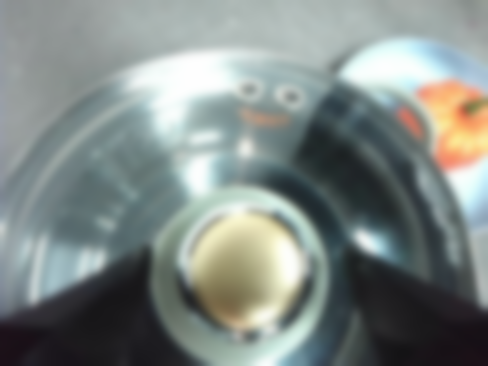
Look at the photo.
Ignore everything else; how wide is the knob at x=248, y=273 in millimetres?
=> 39
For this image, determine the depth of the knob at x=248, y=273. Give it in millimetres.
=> 116
